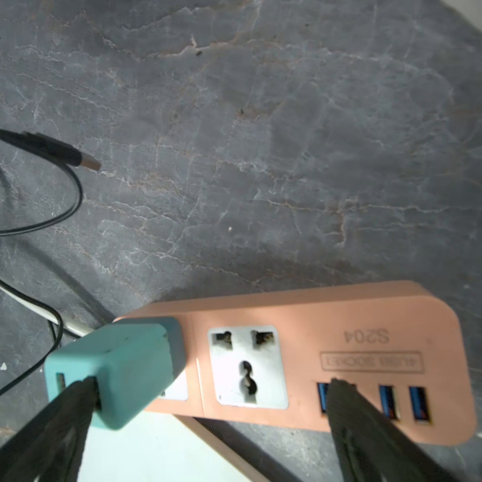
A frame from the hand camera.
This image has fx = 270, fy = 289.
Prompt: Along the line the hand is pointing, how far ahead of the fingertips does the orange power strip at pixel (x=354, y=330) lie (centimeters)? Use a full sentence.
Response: In the gripper's forward direction, the gap from the tips to the orange power strip at pixel (x=354, y=330) measures 1.6 centimeters.

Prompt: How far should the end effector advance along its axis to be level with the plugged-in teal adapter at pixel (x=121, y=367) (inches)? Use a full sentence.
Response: The approach depth from the fingertips to the plugged-in teal adapter at pixel (x=121, y=367) is about 0.2 inches.

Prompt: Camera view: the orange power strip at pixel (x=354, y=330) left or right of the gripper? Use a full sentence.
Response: Measured against the claw, the orange power strip at pixel (x=354, y=330) lies right.

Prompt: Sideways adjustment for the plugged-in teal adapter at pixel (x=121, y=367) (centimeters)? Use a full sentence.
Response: Laterally, the plugged-in teal adapter at pixel (x=121, y=367) lies away from the gripper tips by 3.3 centimeters left.

